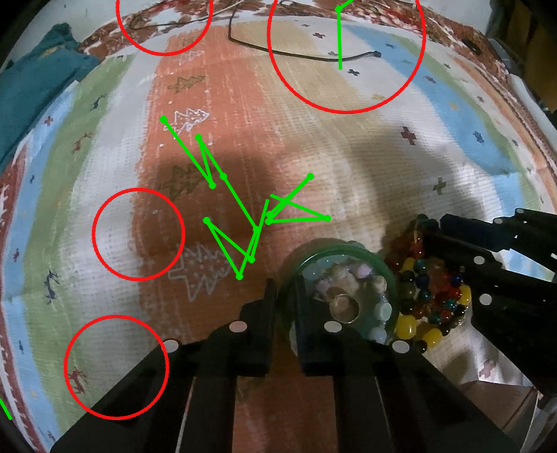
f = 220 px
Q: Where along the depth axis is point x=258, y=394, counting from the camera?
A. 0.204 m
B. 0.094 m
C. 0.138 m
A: B
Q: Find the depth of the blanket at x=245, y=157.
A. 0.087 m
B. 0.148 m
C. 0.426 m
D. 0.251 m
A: B
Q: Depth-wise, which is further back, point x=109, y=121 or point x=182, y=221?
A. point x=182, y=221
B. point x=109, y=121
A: B
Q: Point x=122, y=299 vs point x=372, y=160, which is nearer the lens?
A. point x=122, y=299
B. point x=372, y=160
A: A
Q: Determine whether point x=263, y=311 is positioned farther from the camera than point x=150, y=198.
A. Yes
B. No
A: B
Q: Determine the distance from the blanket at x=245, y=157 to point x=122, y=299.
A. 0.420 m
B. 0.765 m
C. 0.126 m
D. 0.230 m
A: C
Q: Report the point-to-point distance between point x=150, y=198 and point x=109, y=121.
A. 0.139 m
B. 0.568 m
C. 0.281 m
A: A
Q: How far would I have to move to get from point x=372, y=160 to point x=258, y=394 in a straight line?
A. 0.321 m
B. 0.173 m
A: B
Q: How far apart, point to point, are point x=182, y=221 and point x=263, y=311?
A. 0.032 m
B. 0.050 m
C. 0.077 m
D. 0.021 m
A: C
